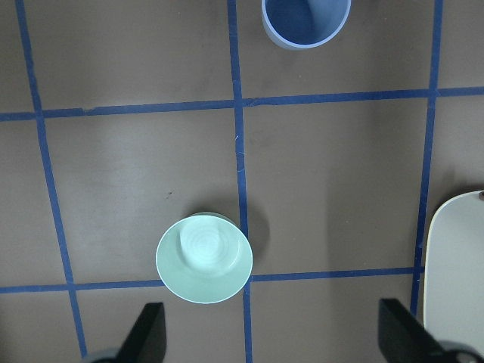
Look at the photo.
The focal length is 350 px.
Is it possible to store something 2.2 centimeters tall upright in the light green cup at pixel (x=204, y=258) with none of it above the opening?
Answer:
yep
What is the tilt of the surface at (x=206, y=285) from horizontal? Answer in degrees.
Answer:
73
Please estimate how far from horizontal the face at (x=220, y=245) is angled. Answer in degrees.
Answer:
3
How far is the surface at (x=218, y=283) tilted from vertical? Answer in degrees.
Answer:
17
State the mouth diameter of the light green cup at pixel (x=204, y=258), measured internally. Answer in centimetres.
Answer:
11.0
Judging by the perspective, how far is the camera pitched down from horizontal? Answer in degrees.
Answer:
75
